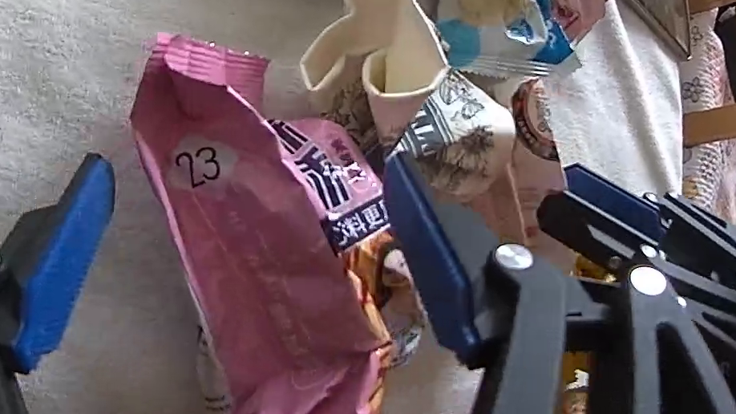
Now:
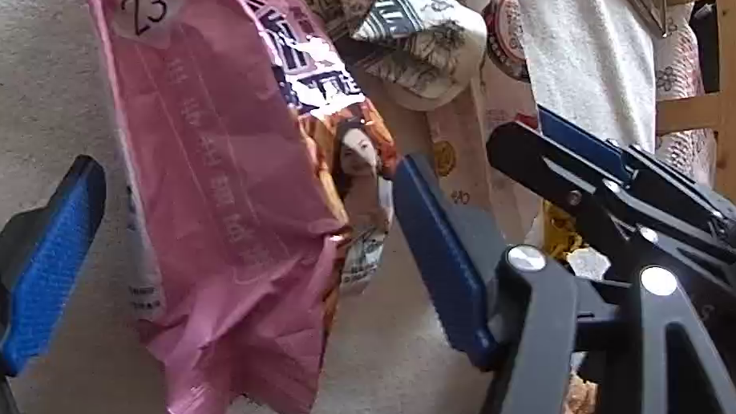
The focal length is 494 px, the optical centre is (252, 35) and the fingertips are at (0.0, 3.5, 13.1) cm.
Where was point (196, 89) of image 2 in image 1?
[253, 238]
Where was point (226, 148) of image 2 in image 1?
[282, 286]
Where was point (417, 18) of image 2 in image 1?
[447, 130]
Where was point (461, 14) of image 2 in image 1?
[490, 114]
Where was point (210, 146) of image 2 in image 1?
[269, 284]
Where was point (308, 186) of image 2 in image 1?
[355, 317]
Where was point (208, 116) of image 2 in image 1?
[265, 260]
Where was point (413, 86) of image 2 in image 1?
[446, 186]
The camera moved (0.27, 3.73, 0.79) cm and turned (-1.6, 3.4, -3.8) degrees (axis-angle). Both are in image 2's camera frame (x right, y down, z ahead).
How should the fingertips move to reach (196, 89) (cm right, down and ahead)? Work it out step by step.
Same point in image 1: (253, 238)
Lens distortion: too large to triangulate
Depth by eye ≈ 11.4 cm
Right of the camera = (x − centre x) × depth / focal length = (196 − 252) × 11.4 / 494 = -1.3 cm
Down from the camera = (y − centre y) × depth / focal length = (89 − 35) × 11.4 / 494 = 1.2 cm
Offset = (right, down, depth) − fingertips = (-1.3, 1.2, 11.4) − (0.0, 3.5, 13.1) = (-1.3, -2.3, -1.7) cm
Is that point where the fingertips would close? no
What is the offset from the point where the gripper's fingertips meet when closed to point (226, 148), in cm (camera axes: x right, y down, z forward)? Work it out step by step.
Same point in image 1: (282, 286)
Lens distortion: too large to triangulate
Depth by eye ≈ 11.1 cm
Right of the camera = (x − centre x) × depth / focal length = (226 − 252) × 11.1 / 494 = -0.6 cm
Down from the camera = (y − centre y) × depth / focal length = (148 − 35) × 11.1 / 494 = 2.5 cm
Offset = (right, down, depth) − fingertips = (-0.6, 2.5, 11.1) − (0.0, 3.5, 13.1) = (-0.6, -1.0, -2.0) cm
Is that point where the fingertips would close? maybe
